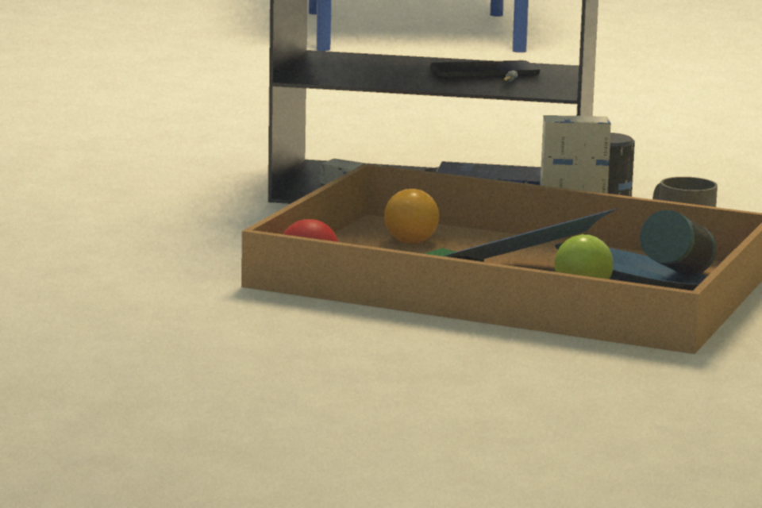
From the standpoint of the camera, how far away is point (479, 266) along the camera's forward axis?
287.4 cm

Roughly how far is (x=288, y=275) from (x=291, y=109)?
58.8 cm

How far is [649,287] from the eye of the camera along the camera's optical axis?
9.171ft

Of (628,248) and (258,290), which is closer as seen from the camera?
(258,290)

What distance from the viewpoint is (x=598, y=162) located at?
128.27 inches

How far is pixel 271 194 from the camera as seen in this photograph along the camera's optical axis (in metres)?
3.41

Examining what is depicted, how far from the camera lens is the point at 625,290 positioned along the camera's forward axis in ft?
9.21

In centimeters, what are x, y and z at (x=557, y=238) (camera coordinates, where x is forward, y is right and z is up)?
(295.6, 22.3, 2.0)

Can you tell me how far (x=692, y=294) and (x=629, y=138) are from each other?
0.64 metres

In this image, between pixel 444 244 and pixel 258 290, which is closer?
pixel 258 290

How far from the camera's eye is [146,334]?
2.82 m

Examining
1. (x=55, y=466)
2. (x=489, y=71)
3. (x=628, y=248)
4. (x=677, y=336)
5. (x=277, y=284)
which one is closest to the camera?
(x=55, y=466)

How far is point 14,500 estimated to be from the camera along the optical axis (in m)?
2.31

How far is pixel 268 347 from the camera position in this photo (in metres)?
2.78

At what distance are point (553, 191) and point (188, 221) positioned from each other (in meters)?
0.52

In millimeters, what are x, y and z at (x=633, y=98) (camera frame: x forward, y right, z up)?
(4152, 447, 275)

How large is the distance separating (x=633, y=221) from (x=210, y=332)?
677 millimetres
